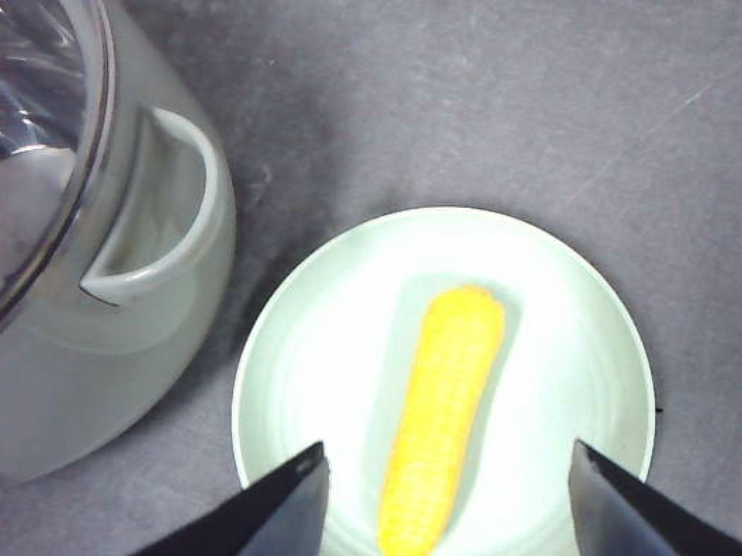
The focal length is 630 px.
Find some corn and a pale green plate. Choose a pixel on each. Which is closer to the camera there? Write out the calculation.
Corn: pixel (463, 323), depth ≈ 29.5 cm
Pale green plate: pixel (322, 375), depth ≈ 32.9 cm
Comparison: 29.5 < 32.9
Closer: corn
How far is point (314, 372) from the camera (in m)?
0.328
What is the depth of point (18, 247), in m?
0.319
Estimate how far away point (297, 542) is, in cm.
10.9
